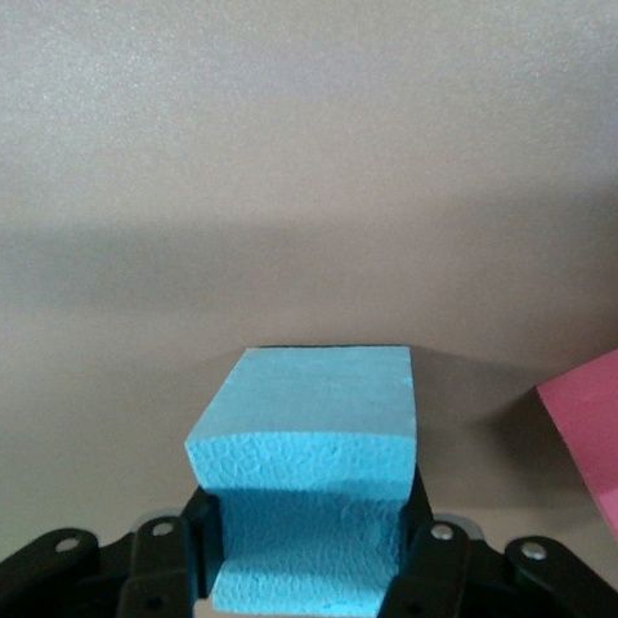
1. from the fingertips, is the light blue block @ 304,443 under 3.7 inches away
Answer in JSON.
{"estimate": true}
